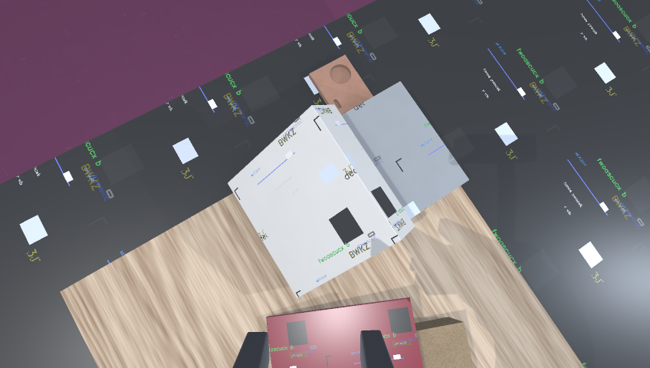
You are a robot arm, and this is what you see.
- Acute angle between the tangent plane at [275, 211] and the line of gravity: 49°
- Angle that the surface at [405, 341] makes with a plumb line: 74°
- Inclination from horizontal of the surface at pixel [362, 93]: 0°
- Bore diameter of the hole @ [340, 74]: 1.0in
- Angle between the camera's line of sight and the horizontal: 77°
